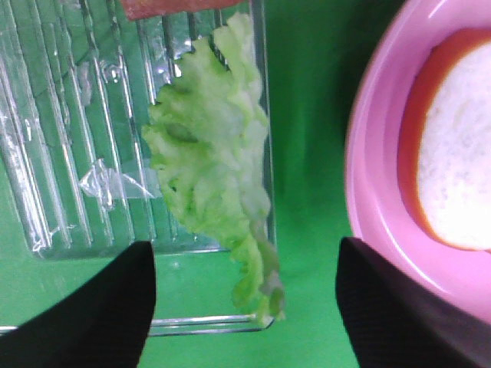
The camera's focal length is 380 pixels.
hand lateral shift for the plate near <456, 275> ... 0.105 m right.
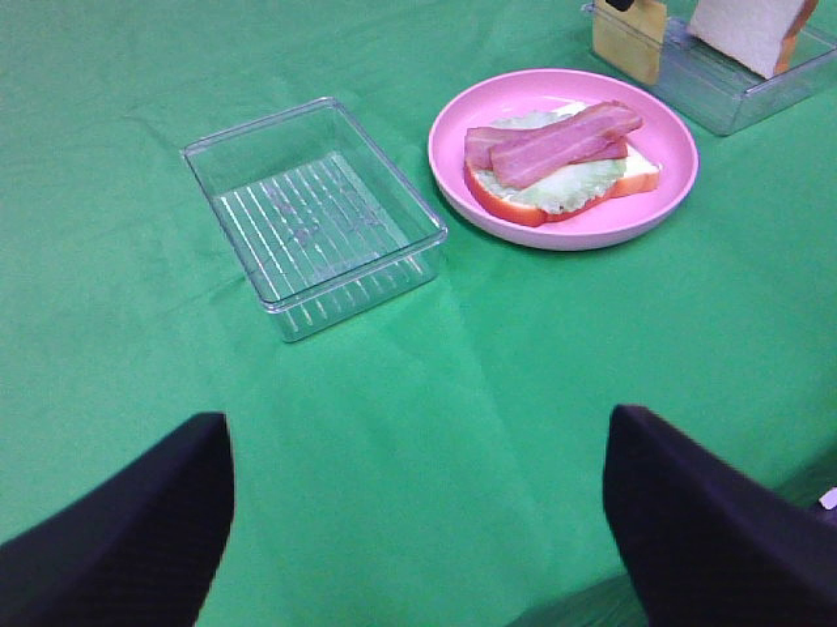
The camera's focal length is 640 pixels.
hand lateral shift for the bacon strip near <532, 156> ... 0.098 m right.
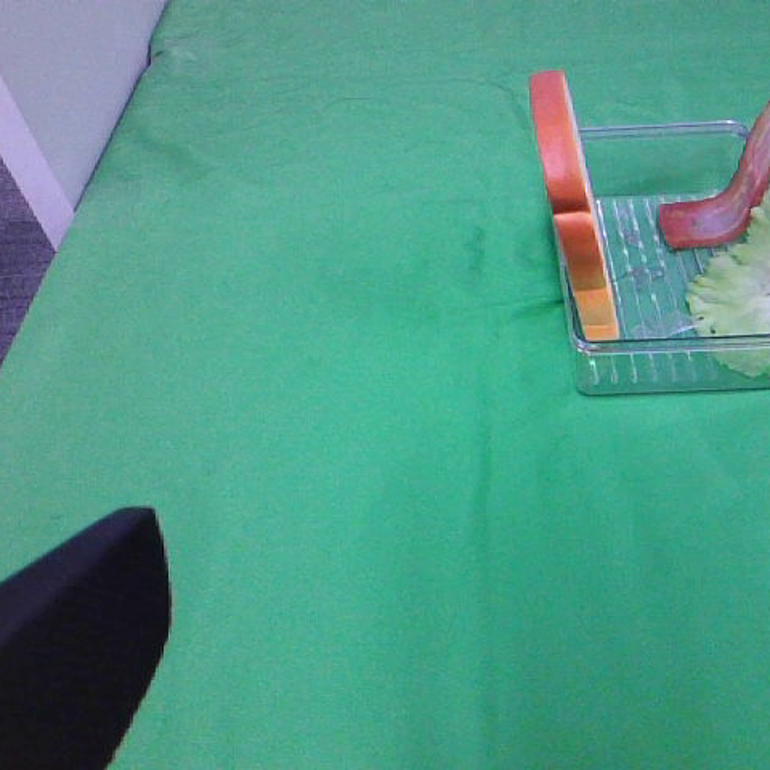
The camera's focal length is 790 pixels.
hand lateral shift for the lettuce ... 0.181 m right.
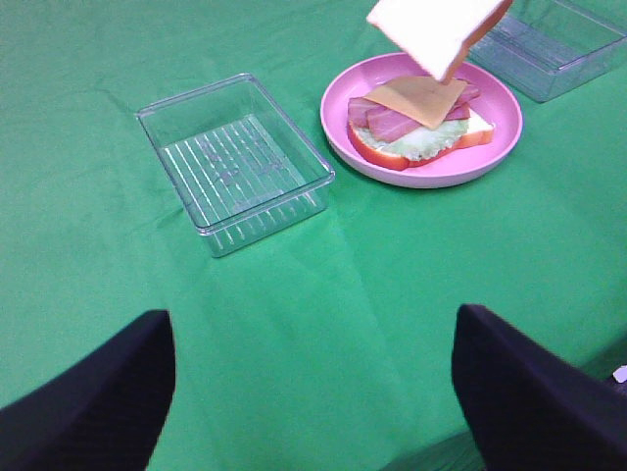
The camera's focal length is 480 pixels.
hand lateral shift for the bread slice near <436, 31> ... 0.116 m right.
